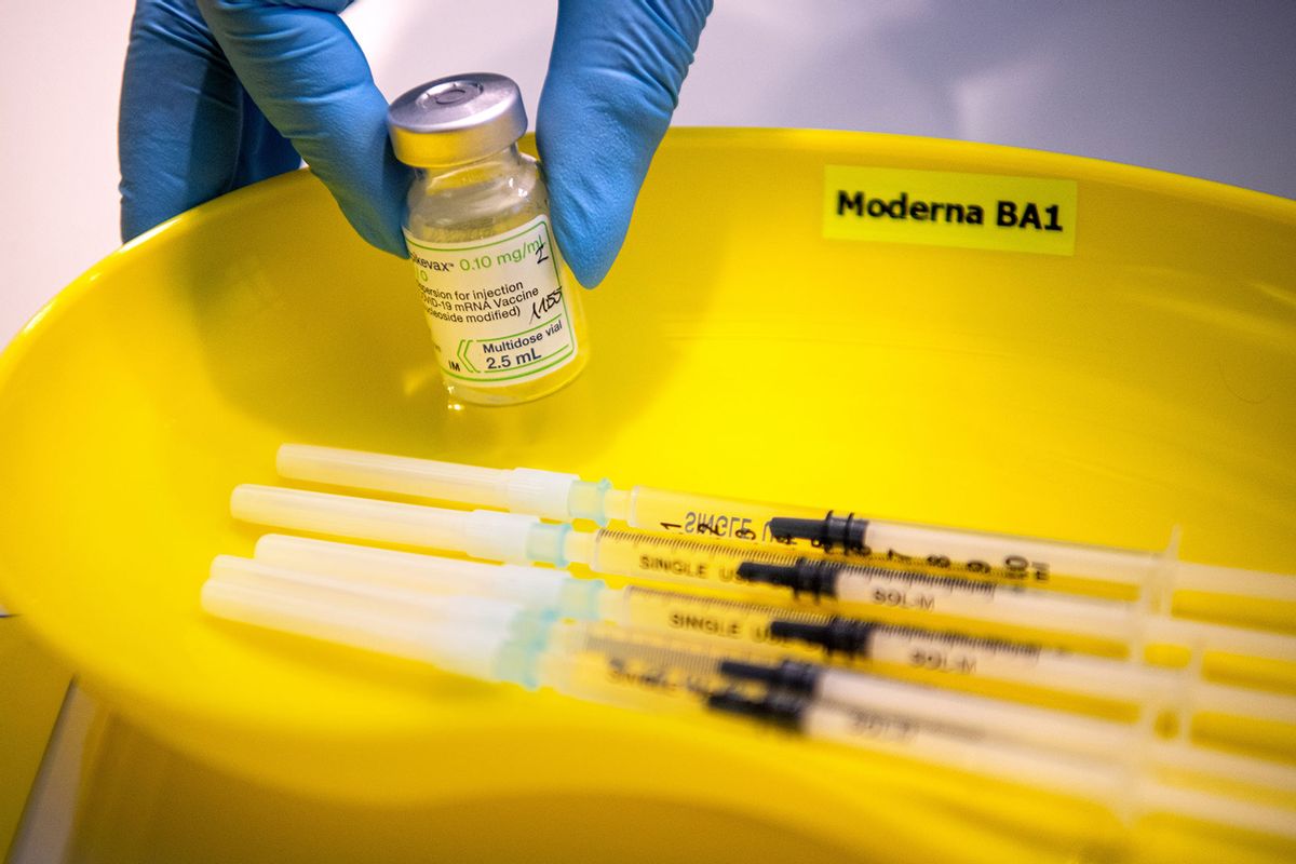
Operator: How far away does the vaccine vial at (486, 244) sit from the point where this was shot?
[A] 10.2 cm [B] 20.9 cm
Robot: B
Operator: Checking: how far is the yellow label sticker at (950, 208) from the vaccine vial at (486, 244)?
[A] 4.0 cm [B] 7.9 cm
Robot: B
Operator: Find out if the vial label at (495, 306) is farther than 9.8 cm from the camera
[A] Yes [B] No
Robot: A
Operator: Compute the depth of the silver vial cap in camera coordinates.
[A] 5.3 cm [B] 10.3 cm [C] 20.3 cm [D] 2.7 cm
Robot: C
